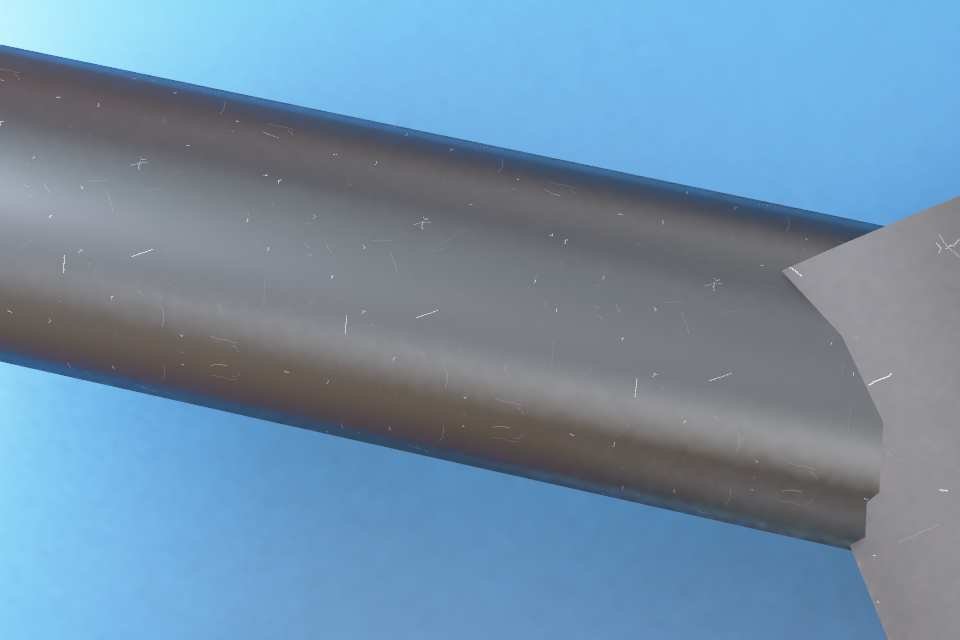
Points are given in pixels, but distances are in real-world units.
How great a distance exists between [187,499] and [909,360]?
37.8cm

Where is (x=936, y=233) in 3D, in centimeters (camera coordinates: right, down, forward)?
(8.6, -1.6, 54.5)

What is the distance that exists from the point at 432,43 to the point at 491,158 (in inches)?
12.14

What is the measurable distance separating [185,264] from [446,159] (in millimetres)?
57

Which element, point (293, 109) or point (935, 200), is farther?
point (935, 200)

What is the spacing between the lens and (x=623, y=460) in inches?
22.61

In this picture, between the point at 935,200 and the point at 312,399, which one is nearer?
the point at 312,399

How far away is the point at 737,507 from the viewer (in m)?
0.576

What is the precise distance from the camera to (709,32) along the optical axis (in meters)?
0.889

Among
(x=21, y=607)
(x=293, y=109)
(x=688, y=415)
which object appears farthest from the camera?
(x=21, y=607)

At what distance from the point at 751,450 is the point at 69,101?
15.5 cm

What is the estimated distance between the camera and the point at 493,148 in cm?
59.8

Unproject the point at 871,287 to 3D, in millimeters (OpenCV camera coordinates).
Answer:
(74, -6, 551)

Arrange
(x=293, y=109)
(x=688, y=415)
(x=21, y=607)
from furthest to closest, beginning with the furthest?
(x=21, y=607), (x=293, y=109), (x=688, y=415)

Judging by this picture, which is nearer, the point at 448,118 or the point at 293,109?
the point at 293,109

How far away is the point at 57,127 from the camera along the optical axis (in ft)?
1.923

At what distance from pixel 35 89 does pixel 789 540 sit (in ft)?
1.183

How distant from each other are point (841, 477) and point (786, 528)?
0.025m

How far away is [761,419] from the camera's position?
0.561 metres

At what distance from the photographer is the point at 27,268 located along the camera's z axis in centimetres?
58.4

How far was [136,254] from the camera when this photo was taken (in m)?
0.578

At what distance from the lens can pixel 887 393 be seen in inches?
21.79

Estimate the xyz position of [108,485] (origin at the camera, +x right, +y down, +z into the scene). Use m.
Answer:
(-0.113, 0.050, 0.884)
